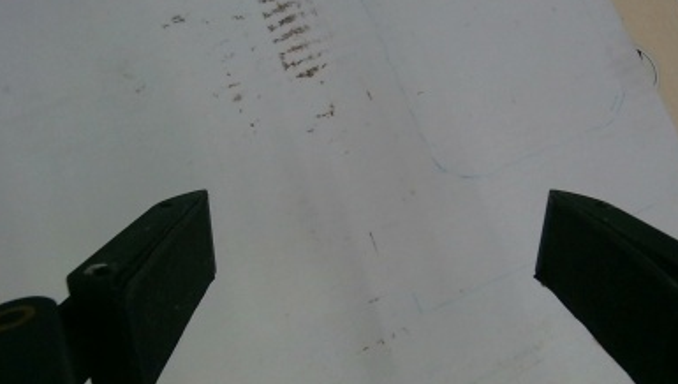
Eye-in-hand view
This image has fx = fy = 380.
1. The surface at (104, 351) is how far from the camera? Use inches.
It's roughly 2.5 in from the lens.
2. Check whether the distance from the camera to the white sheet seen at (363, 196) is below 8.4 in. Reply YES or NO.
NO.
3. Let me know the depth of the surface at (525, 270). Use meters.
I'd say 0.274 m.
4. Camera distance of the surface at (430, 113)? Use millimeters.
About 286 mm.
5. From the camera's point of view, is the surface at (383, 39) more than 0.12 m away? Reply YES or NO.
YES.
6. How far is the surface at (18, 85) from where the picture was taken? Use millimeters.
About 260 mm.
